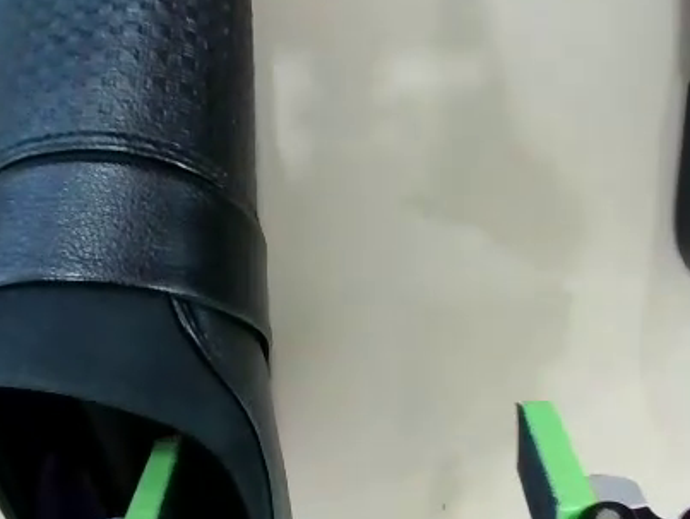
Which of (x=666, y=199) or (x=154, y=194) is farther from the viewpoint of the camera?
(x=666, y=199)

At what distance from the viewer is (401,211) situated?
0.190m

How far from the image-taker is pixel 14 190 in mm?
104

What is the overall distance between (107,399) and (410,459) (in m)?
0.152

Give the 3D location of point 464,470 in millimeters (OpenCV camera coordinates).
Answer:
(46, 80, 225)

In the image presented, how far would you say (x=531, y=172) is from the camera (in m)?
0.189

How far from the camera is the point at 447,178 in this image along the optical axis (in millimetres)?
188

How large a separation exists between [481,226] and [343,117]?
56 millimetres

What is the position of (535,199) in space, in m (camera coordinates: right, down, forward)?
(0.061, -0.019, 0.192)

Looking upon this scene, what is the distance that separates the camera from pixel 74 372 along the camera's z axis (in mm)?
91

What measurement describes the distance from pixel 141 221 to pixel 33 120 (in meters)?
0.032

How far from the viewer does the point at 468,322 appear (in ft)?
0.671

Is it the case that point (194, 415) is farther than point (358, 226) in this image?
No

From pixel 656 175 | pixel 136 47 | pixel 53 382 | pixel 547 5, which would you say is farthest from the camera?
pixel 656 175

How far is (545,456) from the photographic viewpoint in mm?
115

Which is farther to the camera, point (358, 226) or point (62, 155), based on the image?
point (358, 226)

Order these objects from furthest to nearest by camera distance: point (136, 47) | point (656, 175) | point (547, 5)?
point (656, 175), point (547, 5), point (136, 47)

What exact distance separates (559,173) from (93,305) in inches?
5.83

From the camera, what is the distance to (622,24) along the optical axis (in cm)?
17.5

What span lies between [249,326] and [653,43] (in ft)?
0.517

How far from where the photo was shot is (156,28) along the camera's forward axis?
117 millimetres

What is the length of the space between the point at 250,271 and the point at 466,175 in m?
0.091

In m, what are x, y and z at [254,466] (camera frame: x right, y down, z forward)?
(-0.016, 0.037, 0.106)
